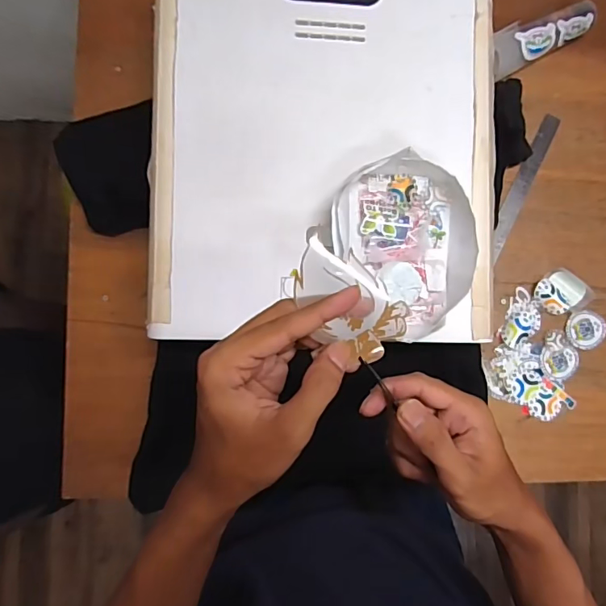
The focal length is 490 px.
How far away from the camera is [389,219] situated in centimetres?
55.3

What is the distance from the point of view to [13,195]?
5.329ft

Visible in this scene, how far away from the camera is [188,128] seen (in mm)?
588

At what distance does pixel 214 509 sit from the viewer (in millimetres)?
288

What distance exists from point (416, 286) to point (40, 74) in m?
1.660

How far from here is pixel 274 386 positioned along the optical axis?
324mm

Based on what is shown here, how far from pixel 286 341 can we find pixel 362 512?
12.36 inches

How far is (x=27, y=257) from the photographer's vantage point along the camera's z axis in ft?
5.341

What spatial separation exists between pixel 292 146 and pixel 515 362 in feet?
1.474

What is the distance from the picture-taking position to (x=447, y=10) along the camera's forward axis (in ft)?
1.966

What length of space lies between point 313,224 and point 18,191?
4.594ft

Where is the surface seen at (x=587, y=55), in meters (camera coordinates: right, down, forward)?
(0.471, -0.406, 0.789)

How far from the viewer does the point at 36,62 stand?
1.694 metres

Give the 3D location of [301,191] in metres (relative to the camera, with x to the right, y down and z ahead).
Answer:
(0.001, -0.129, 0.585)

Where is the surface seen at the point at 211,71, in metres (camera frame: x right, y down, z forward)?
(-0.101, -0.264, 0.595)

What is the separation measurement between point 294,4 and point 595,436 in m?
0.730

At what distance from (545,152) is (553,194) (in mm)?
70

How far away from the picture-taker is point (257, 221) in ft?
1.904

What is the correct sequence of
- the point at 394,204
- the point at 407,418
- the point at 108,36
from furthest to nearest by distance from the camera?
1. the point at 108,36
2. the point at 394,204
3. the point at 407,418

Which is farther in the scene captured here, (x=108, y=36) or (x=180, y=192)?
(x=108, y=36)

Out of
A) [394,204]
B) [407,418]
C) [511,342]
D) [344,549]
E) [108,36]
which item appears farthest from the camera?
[108,36]

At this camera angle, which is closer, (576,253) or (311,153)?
(311,153)

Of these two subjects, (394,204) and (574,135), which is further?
(574,135)
